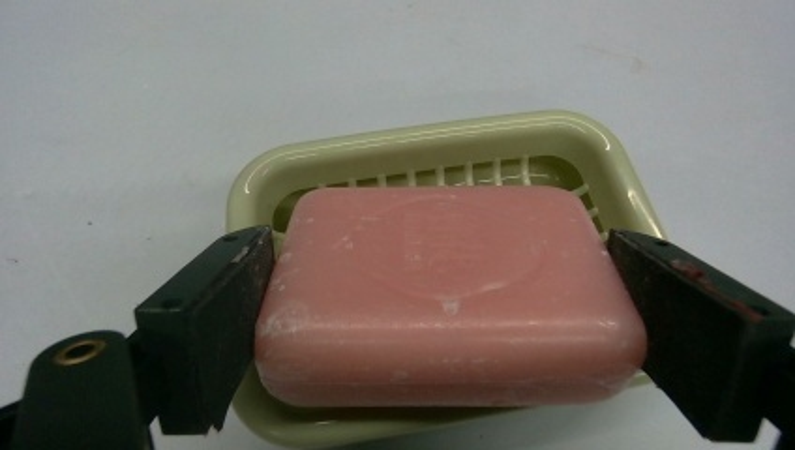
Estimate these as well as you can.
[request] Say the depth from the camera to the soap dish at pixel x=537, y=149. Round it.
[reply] ~13 centimeters
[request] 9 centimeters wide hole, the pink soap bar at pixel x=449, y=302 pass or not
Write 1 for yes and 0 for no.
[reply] 1
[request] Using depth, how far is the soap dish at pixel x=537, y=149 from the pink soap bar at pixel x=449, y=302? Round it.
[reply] ~8 centimeters
